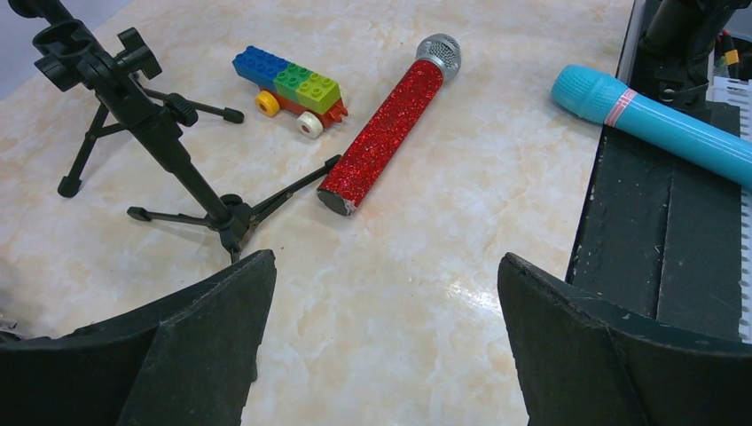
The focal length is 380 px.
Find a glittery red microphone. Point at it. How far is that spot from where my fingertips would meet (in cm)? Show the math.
Where the fingertips would meet: pixel (382, 263), depth ≈ 14.9 cm
Glittery red microphone: pixel (348, 182), depth ≈ 33.5 cm
Ahead = object depth − fingertip depth = 33.5 − 14.9 = 18.6 cm
Right of the fingertips ≈ -2.9 cm
Down from the fingertips ≈ -4.6 cm
Straight-line distance = √(ahead² + right² + down²) = √(18.6² + (-2.9)² + (-4.6)²) = 19.4 cm
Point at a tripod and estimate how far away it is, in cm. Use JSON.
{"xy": [76, 62], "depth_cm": 19.5}
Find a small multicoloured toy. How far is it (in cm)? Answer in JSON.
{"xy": [301, 92], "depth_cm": 38.4}
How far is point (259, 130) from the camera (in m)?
0.428
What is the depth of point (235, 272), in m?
0.117
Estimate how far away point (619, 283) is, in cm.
30.1
